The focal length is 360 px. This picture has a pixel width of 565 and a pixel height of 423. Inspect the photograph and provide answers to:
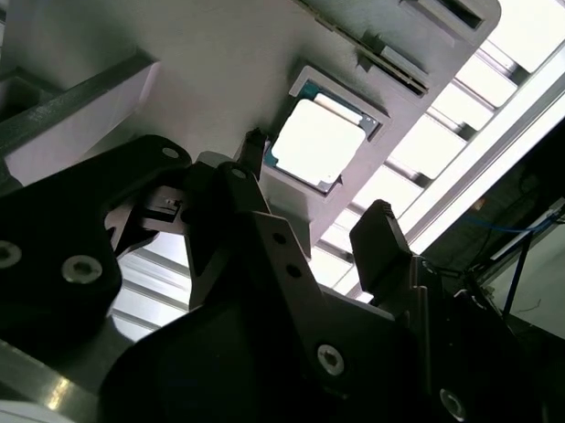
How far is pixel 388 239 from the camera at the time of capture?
0.446 feet

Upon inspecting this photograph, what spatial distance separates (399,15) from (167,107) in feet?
0.439

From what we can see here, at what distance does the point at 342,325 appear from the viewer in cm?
7.6

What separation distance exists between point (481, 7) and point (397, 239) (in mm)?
117

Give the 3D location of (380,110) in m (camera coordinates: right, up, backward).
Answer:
(0.056, 0.058, -0.205)

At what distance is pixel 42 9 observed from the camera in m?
0.180

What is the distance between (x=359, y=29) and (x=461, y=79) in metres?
0.067

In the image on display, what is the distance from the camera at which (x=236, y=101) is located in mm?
205

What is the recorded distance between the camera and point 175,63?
19.4cm

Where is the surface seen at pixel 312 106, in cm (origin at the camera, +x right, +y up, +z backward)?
(1.6, 5.6, -19.1)

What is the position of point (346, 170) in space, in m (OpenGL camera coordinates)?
(0.040, 0.026, -0.226)

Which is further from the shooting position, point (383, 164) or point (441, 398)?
point (383, 164)

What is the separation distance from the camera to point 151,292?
0.275 metres

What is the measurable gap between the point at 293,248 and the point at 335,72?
13.7cm

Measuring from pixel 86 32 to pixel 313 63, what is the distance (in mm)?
119

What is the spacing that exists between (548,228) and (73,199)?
4.312 feet

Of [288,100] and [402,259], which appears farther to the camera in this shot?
[288,100]

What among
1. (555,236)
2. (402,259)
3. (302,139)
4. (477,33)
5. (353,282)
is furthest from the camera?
(555,236)

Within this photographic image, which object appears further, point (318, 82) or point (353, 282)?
point (353, 282)

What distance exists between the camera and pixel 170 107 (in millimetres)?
207

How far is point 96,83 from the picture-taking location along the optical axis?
14.9cm

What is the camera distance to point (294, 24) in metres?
0.182

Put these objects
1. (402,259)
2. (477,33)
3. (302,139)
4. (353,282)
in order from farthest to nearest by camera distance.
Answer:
(353,282)
(302,139)
(477,33)
(402,259)
